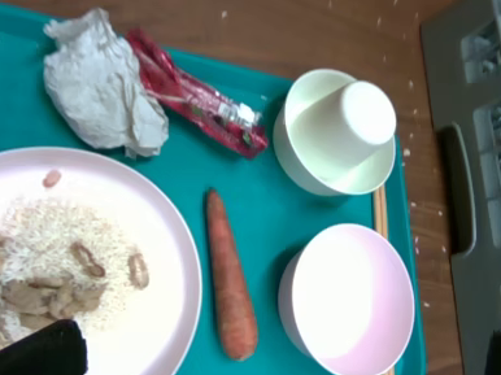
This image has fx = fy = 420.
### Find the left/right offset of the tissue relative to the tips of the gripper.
Left by 4.8 inches

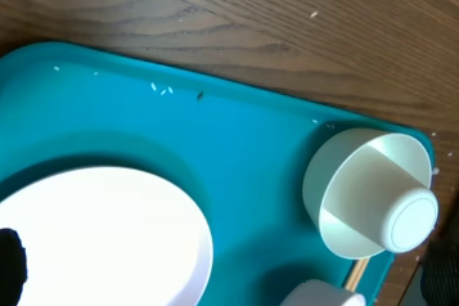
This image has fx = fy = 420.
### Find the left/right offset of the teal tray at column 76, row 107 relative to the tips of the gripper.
Left by 3.9 inches

